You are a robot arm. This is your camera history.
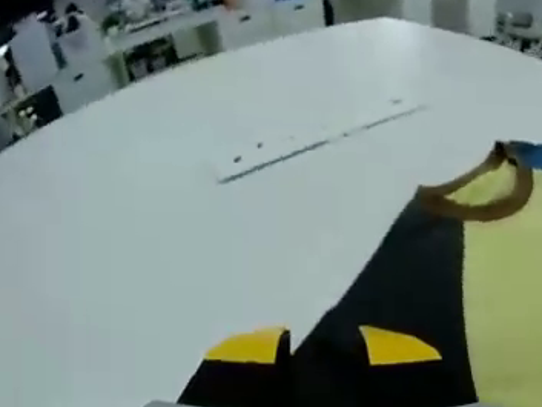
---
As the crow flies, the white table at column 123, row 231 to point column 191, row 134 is 0.191m.
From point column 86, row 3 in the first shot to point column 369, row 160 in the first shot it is 6.050m.
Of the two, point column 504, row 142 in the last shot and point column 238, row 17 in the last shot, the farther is point column 238, row 17 in the last shot.
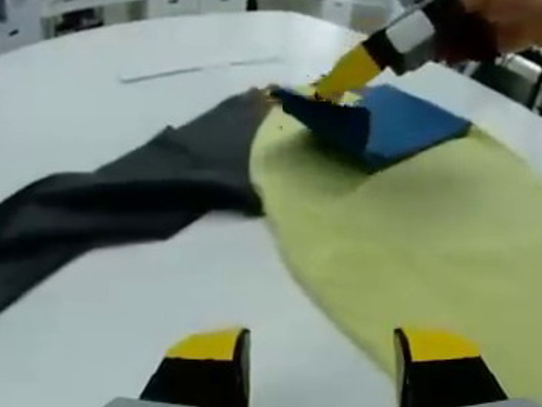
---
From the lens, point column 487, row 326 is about 0.156m away.
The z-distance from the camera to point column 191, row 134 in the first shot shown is 0.452m.
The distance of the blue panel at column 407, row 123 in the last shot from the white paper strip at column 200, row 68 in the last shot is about 0.321m.
